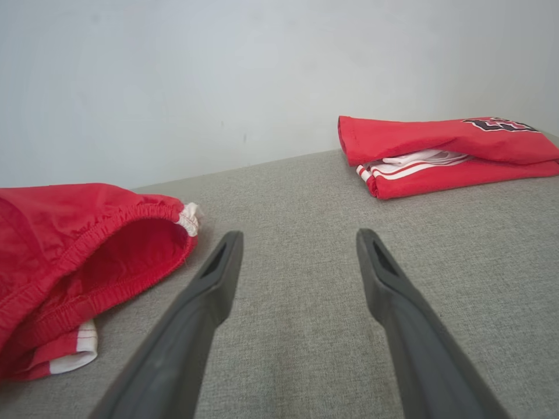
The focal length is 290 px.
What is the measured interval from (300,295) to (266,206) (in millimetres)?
121

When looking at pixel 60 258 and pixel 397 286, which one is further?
pixel 60 258

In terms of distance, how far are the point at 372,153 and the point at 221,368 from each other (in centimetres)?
22.7

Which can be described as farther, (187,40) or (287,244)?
(187,40)

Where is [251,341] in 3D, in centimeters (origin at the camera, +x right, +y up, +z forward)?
(-1.7, -8.1, 17.7)

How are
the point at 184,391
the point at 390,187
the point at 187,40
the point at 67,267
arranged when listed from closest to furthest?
1. the point at 184,391
2. the point at 67,267
3. the point at 390,187
4. the point at 187,40

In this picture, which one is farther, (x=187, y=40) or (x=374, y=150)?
(x=187, y=40)

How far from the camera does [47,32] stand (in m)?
0.479

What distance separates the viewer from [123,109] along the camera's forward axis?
539 millimetres

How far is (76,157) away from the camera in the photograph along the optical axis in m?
0.592

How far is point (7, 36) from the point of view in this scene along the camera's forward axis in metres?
0.484

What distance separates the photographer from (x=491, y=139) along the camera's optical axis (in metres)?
0.256

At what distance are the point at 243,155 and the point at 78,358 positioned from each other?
438mm

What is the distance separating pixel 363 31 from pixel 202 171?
391 mm

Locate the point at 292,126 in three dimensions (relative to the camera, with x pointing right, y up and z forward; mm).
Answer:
(26, 158, 544)

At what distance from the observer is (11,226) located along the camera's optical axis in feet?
0.683

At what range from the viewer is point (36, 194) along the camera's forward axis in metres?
0.235

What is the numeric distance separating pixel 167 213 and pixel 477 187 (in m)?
0.269

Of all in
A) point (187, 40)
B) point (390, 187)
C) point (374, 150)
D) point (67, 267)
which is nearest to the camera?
point (67, 267)

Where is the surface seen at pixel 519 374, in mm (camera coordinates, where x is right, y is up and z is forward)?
(119, -82, 127)

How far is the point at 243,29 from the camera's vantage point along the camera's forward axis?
0.464 m

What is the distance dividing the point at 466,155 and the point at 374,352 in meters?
0.223

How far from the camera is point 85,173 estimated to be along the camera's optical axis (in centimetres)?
60.9
